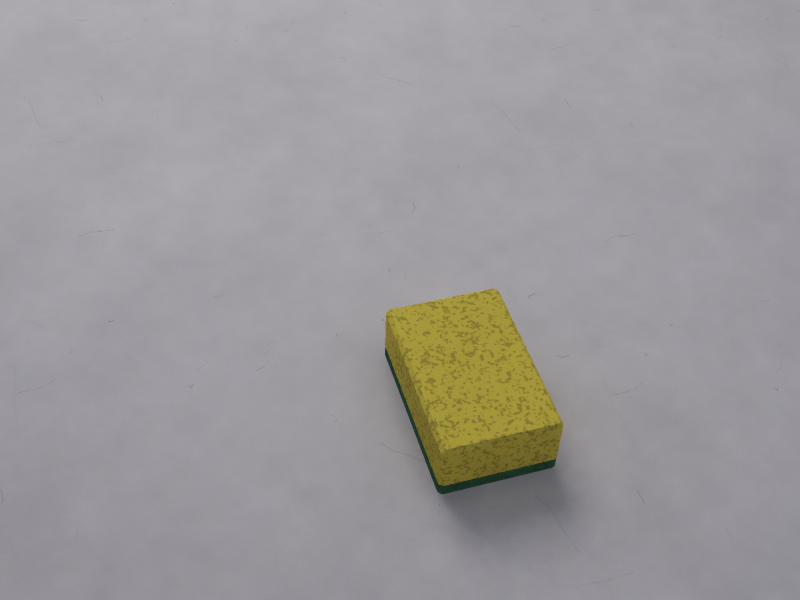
[request] Let me know the depth of the sponge near (471, 390). (in centimetres) Roughly is fine.
[reply] 56
[request] Give the depth of the spot at pixel (374, 502) relative to the camera. (in centimetres) Roughly is fine.
[reply] 56
[request] If you stretched a string from the spot at pixel (430, 249) straight to the sponge near (471, 390), how long would it be? (in centimetres) Roughly is fine.
[reply] 14
[request] Of the spot at pixel (430, 543) and the spot at pixel (794, 151), which has the smaller depth?
[reply] spot at pixel (430, 543)
[request] Given the spot at pixel (375, 308) and the spot at pixel (788, 550), return the one farther from the camera.
[reply] spot at pixel (375, 308)
[request] Between the spot at pixel (742, 204) and the spot at pixel (794, 151), how far is it? (in centimetres) Roughly is fine.
[reply] 7
[request] Quick check: how far is the spot at pixel (430, 543) from the spot at pixel (374, 502)? (in centimetres) Roughly is fine.
[reply] 3
